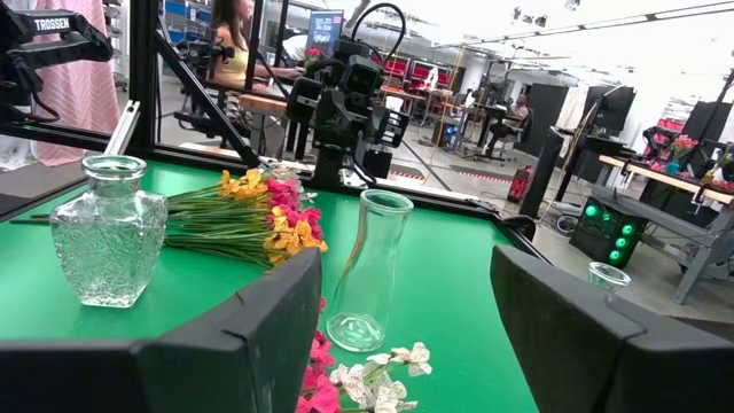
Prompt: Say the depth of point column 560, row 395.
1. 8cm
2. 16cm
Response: 1

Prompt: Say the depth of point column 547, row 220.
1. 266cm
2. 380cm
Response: 2

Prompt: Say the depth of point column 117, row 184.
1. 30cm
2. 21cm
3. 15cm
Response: 1

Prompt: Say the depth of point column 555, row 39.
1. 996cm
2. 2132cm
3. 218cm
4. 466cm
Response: 4

